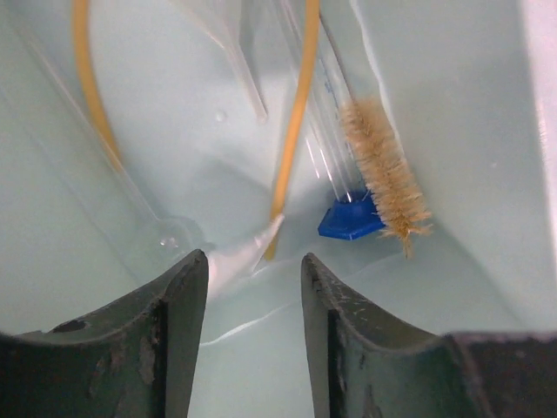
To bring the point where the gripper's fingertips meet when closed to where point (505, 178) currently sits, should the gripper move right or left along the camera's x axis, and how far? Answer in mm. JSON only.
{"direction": "right", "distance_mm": 98}

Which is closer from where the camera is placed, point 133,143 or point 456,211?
point 456,211

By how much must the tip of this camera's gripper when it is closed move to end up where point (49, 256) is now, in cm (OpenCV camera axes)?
(-9.5, 0.3, 1.8)

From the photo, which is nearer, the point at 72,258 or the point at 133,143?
the point at 72,258

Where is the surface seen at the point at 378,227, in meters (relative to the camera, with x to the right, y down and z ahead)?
(0.061, 0.011, 0.232)

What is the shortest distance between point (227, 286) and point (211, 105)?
134mm

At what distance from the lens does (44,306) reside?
0.15 meters

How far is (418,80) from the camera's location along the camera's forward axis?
17.4 centimetres

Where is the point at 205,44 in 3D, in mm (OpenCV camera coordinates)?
(-44, -98, 224)

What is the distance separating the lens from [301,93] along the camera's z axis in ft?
0.78

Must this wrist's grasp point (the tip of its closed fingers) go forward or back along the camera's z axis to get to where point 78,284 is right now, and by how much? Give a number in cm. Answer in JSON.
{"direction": "forward", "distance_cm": 3.0}

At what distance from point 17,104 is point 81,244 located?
0.257ft

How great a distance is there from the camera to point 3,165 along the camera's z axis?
16.2cm

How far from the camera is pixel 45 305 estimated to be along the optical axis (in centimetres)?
15.2

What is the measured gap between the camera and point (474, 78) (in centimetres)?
13.6

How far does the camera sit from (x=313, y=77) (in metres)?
0.23

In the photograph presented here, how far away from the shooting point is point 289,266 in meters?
0.29

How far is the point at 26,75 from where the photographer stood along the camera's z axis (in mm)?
202

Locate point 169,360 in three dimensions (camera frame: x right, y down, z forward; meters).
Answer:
(-0.025, 0.035, 0.086)

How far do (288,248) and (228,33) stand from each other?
0.15 m

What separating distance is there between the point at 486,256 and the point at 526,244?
3.5 centimetres

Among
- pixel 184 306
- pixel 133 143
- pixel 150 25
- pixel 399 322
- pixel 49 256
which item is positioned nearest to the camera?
pixel 399 322

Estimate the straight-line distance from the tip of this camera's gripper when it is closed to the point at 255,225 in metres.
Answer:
0.13

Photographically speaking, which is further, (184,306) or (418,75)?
(418,75)

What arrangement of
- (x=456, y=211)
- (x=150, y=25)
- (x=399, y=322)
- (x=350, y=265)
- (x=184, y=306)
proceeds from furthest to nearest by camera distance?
1. (x=350, y=265)
2. (x=150, y=25)
3. (x=456, y=211)
4. (x=184, y=306)
5. (x=399, y=322)

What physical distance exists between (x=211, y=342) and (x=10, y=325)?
0.15 m

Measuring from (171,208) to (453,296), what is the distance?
186 millimetres
